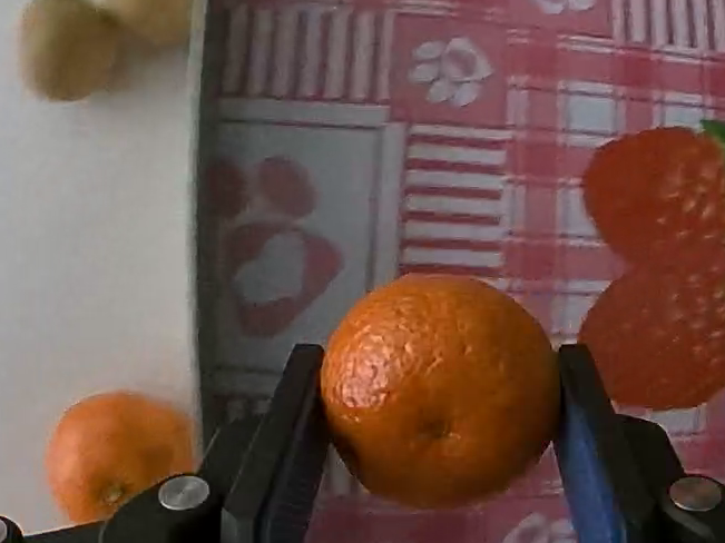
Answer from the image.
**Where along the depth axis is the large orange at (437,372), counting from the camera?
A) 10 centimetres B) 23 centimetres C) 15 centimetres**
A

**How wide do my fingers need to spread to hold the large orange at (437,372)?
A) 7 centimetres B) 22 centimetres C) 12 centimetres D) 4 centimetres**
D

